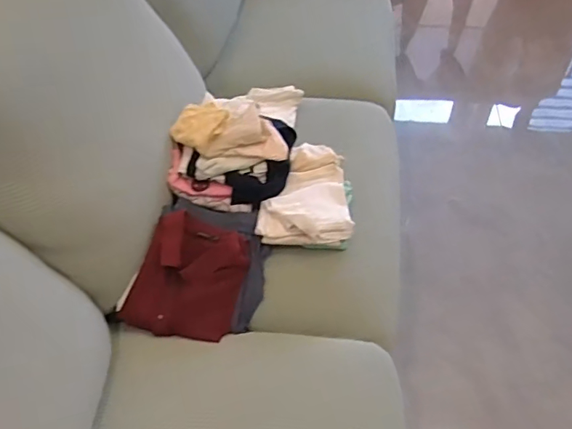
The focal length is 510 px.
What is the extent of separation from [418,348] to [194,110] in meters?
0.961

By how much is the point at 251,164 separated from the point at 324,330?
394mm

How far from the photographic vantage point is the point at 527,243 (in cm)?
177.0

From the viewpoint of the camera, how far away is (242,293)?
1.007m

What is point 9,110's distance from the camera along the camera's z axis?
3.774ft

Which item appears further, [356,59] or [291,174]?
[356,59]

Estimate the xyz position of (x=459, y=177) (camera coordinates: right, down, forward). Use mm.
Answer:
(642, -138, 1883)

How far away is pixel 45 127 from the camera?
118.7 centimetres

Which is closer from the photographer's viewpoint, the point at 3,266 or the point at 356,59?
the point at 3,266

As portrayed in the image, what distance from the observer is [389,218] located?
123.7 centimetres

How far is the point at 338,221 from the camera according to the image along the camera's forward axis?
103.0 cm

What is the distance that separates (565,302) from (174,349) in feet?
4.289

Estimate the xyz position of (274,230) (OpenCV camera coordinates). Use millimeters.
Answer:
(-24, 34, 1045)

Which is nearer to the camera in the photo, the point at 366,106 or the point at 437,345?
the point at 366,106

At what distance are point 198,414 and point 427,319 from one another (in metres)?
0.899

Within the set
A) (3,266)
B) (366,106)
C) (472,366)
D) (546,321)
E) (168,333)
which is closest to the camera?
(3,266)

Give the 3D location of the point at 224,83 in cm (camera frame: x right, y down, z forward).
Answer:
(-20.2, -43.3, 167.8)

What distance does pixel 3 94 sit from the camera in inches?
45.05

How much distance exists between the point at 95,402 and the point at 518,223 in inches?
59.17

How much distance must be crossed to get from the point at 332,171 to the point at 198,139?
0.301 m

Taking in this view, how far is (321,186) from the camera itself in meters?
1.103

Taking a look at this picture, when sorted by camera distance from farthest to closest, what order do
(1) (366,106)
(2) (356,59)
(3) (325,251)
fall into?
(2) (356,59)
(1) (366,106)
(3) (325,251)

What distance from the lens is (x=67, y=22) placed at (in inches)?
46.02
